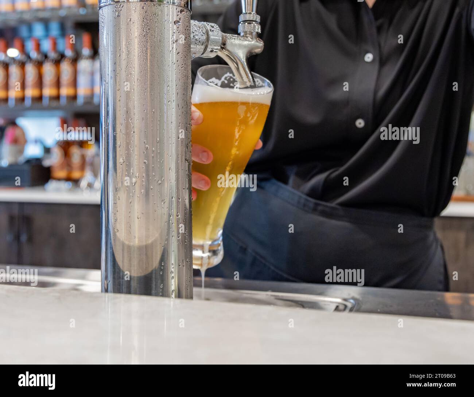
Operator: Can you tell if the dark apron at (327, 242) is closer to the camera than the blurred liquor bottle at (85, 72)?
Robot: Yes
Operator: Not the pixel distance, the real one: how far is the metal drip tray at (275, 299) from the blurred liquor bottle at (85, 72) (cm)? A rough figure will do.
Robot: Approx. 160 centimeters
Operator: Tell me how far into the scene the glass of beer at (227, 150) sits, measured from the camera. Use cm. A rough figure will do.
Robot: Approx. 78 centimeters
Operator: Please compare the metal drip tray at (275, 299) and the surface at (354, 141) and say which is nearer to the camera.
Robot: The metal drip tray at (275, 299)
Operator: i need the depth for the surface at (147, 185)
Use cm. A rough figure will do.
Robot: Approx. 60 centimeters
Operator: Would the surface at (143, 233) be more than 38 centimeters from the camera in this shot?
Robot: Yes
